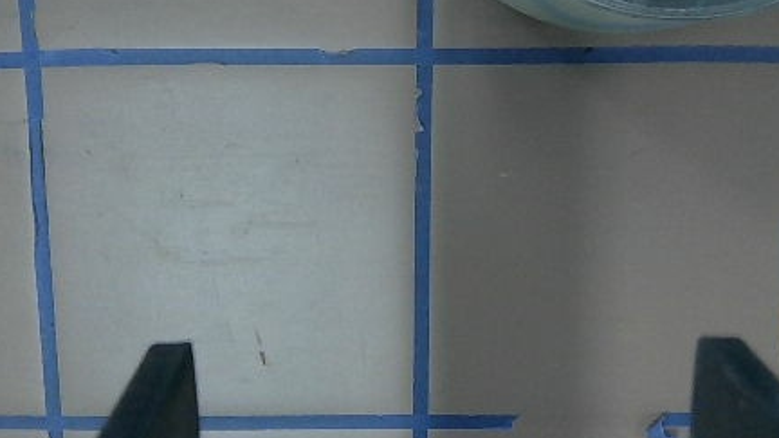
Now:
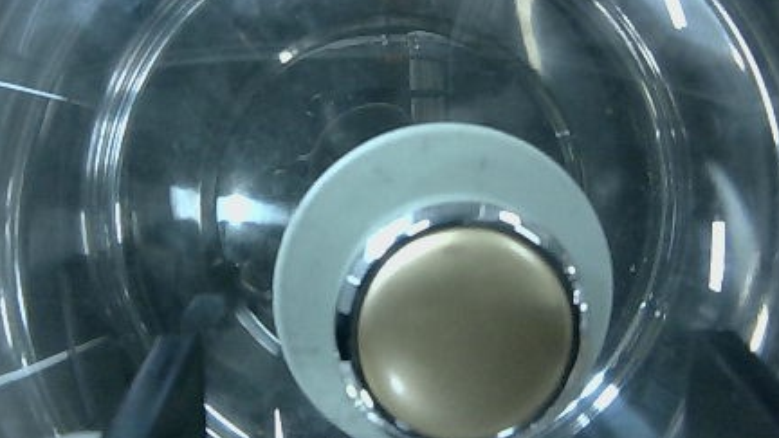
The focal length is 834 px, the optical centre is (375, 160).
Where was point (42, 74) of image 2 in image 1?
out of view
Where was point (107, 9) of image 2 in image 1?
out of view
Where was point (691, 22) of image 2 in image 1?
out of view
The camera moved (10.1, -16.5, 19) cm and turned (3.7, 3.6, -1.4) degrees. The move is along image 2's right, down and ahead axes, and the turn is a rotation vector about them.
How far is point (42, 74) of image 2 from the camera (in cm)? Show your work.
In image 1: out of view, so can't triangulate
Estimated depth ≈ 18.4 cm
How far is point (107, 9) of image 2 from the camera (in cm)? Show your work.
In image 1: out of view, so can't triangulate
Estimated depth ≈ 18.5 cm
